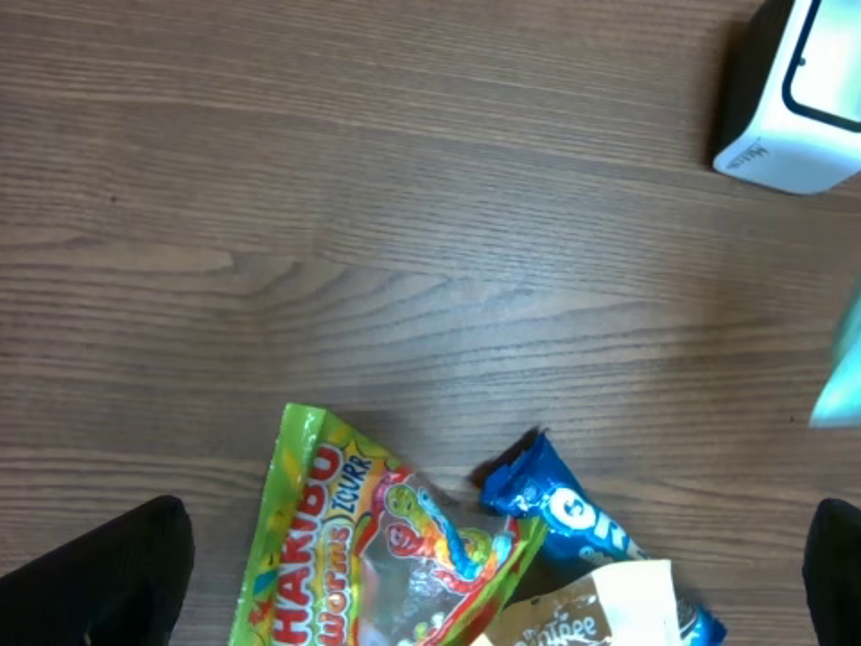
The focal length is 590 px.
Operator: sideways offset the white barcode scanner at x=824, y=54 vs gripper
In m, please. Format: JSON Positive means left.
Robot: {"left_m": -0.201}
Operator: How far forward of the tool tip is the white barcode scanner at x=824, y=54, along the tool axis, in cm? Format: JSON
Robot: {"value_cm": 31.5}
